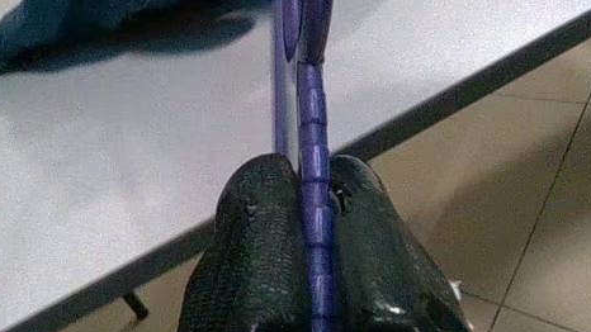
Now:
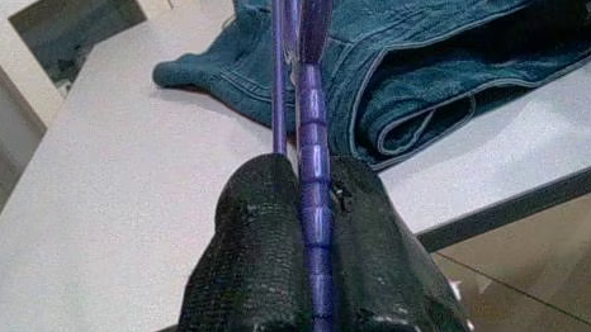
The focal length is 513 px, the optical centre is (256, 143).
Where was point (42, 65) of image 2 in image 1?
out of view
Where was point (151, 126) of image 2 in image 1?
out of view
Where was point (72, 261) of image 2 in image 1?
out of view
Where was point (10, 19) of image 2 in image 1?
out of view
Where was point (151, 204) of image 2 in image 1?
out of view
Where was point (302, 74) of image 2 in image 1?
on the gripper
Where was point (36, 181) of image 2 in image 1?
out of view
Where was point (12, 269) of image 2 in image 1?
out of view
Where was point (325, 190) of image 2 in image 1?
on the gripper
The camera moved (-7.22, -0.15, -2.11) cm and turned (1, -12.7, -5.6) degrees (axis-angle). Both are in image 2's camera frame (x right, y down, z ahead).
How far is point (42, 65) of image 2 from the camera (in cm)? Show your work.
Same point in image 1: out of view, so can't triangulate
Estimated depth: about 104.9 cm
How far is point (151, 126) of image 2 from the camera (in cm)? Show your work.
Same point in image 1: out of view, so can't triangulate
Estimated depth: about 51.1 cm
